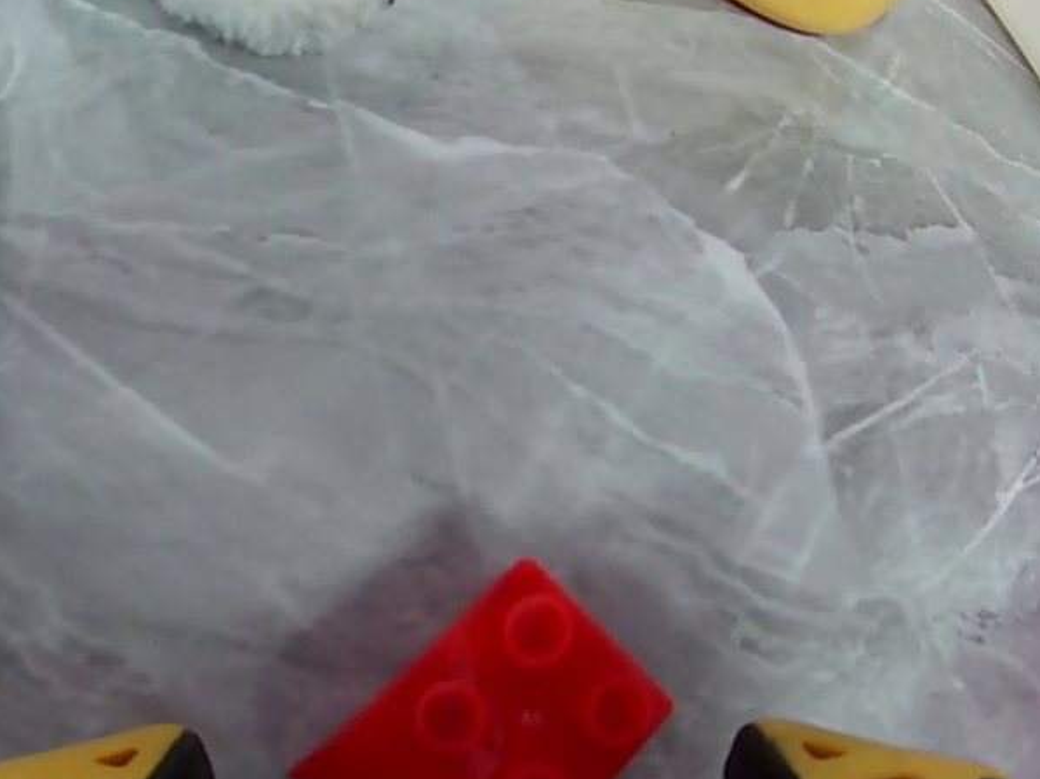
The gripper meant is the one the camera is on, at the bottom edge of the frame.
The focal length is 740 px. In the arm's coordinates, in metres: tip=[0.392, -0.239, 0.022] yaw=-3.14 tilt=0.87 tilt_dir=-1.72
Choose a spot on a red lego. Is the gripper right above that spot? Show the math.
Red lego: pixel (501, 732)
Going straight down, the gripper lands at: (491, 763)
Error right in the picture: about 0.001 m
Error up in the picture: about 0.005 m
Picture right, in the arm's axes = (cos(yaw), sin(yaw)) = (cos(-3.14), sin(-3.14)) = (-1.000, -0.002)
Picture up, in the arm's axes = (-sin(yaw), cos(yaw)) = (0.002, -1.000)
Move = error right * picture right + error up * picture up = 0.001 * (-1.000, -0.002) + 0.005 * (0.002, -1.000) = (-0.001, -0.005) m
Target = tip + move = (0.392, -0.239) + (-0.001, -0.005) = (0.391, -0.244) m
Length of the move = sqrt((-0.001)^2 + (-0.005)^2) = 0.005 m
Lined up (within 0.02 m)? 0.005 < 0.02, so yes
